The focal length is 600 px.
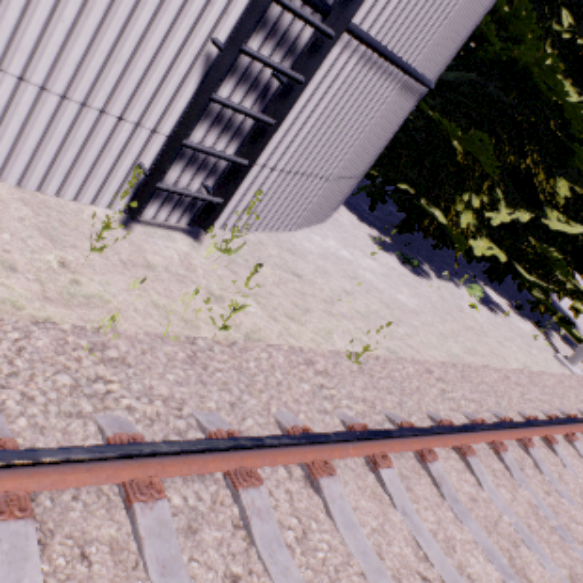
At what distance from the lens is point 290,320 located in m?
6.64

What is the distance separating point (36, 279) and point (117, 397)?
130cm

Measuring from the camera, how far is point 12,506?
284 centimetres

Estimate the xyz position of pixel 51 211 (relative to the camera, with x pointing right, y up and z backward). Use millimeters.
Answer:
(-2209, 751, -5429)

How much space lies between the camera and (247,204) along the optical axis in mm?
7354

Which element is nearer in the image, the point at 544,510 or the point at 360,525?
the point at 360,525

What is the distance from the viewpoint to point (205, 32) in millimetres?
5254

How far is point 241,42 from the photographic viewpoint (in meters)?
5.01

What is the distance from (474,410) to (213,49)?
16.6 ft

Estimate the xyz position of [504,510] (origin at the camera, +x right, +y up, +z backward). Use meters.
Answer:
(2.01, -2.04, -5.92)

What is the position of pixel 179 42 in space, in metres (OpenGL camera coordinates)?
(-1.01, 2.24, -5.19)

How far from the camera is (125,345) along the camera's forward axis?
4.52 meters

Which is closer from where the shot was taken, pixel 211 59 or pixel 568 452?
pixel 211 59

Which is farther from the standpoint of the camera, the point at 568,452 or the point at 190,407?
the point at 568,452

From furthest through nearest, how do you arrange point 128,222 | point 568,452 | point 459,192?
point 459,192
point 568,452
point 128,222

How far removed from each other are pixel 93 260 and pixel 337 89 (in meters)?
3.47

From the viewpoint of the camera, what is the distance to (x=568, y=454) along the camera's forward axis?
8.13 meters

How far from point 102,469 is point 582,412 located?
28.4 feet

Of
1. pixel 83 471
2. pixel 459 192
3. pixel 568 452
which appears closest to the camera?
pixel 83 471

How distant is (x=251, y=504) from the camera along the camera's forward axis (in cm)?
386

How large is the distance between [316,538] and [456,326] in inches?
263

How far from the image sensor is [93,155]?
5558 millimetres

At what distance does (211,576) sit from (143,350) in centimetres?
180
